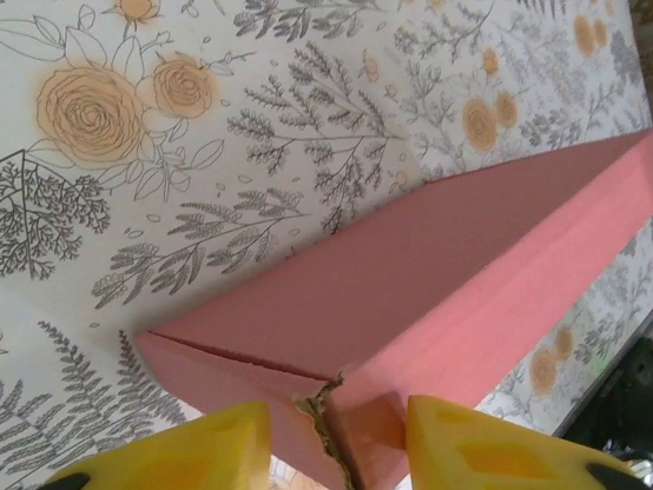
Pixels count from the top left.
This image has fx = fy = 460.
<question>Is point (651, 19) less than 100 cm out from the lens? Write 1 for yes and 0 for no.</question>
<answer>1</answer>
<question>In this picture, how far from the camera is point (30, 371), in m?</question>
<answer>approx. 0.165 m</answer>
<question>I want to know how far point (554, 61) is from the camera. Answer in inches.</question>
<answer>approx. 16.3 in</answer>
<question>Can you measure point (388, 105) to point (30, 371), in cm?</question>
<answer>approx. 23.0 cm</answer>
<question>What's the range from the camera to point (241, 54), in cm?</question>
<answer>approx. 22.6 cm</answer>
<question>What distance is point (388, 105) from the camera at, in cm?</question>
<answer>approx. 28.3 cm</answer>
